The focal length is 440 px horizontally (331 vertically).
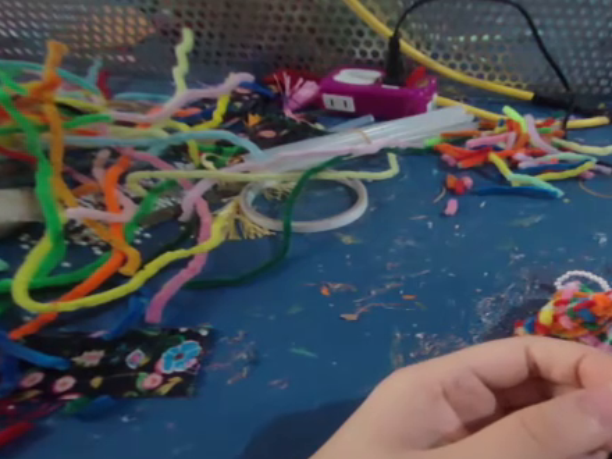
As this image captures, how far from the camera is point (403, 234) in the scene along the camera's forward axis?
0.988ft

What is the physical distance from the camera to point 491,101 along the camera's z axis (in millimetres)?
463

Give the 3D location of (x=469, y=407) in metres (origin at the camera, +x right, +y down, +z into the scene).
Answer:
(0.046, 0.069, 0.115)

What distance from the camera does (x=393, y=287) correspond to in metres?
0.258

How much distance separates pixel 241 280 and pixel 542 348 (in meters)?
0.195

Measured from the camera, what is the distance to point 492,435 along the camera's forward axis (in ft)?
0.297

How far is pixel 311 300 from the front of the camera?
261mm

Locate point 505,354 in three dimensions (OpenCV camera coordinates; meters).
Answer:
(0.059, 0.049, 0.120)

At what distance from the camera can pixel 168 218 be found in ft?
1.161

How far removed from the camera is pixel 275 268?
29.0cm

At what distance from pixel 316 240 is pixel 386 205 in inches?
2.59

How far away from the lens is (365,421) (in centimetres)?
12.0

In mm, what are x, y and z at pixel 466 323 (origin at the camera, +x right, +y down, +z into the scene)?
(83, 63, 221)

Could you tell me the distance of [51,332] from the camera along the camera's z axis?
0.274 metres
